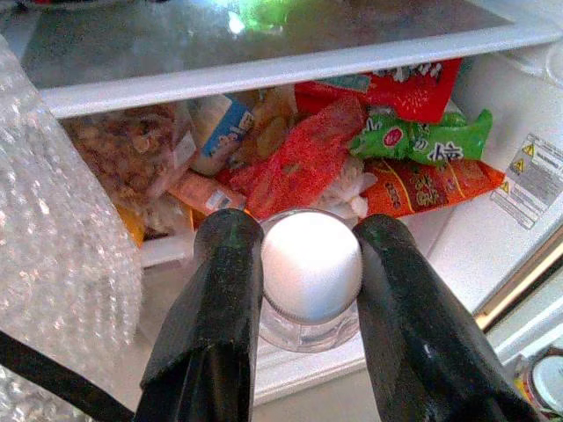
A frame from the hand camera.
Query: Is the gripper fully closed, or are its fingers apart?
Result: Its fingers are apart.
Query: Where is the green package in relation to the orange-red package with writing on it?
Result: Above it.
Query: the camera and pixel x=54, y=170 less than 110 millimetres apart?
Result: no
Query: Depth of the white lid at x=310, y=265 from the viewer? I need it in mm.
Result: Maybe 89 millimetres.
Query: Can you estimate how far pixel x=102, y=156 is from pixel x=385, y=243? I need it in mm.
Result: Somewhere around 302 millimetres.
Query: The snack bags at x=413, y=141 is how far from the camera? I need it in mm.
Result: Estimated at 394 millimetres.
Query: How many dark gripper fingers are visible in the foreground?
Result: Two.
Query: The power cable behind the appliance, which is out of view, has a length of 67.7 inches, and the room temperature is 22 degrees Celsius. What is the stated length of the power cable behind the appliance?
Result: The stated length of the power cable is 67.7 inches.
